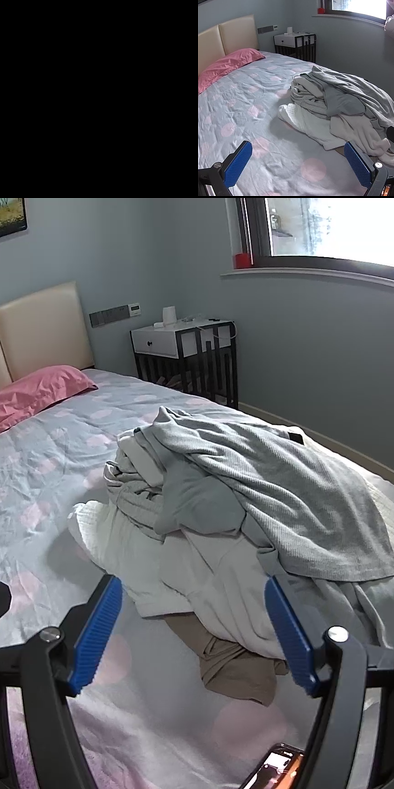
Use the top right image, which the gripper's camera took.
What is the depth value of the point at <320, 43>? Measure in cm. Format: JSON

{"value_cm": 141.2}

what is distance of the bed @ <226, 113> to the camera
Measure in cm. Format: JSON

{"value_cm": 45.3}

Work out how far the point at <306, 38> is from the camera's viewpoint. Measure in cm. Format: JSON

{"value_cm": 130.7}

